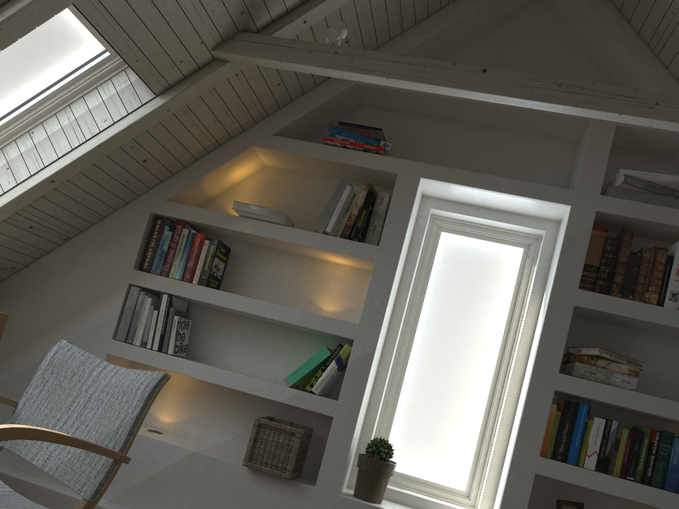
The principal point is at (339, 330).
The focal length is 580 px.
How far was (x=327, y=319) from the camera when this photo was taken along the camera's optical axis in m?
2.38

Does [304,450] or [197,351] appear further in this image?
[197,351]

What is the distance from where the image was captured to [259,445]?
2.33 metres

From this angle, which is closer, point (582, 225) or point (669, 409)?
point (669, 409)

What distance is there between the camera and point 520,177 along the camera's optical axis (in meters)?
2.53

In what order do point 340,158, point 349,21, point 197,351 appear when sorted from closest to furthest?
point 349,21 < point 340,158 < point 197,351

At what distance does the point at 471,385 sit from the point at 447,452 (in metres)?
0.32

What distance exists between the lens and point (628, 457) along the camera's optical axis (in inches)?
84.9

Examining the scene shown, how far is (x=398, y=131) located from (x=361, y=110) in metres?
0.21

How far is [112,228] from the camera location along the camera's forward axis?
2.61 metres

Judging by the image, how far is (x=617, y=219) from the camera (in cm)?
229

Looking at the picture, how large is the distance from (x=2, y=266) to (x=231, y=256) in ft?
3.26

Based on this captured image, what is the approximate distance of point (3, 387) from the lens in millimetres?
2599

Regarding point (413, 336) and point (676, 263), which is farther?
point (413, 336)

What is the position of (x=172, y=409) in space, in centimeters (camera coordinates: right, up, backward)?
(-76, -36, -266)

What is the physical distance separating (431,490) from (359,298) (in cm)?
89

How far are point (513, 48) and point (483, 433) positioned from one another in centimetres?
172

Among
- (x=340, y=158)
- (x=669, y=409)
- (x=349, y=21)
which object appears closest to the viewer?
(x=669, y=409)

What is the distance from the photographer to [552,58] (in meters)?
2.57

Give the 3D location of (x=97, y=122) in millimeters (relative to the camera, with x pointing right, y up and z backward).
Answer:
(-881, 759, -2127)

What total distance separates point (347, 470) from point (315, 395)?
0.34 m

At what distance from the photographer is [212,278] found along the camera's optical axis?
2.58m

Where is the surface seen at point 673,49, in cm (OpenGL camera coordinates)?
(125, 105, -218)
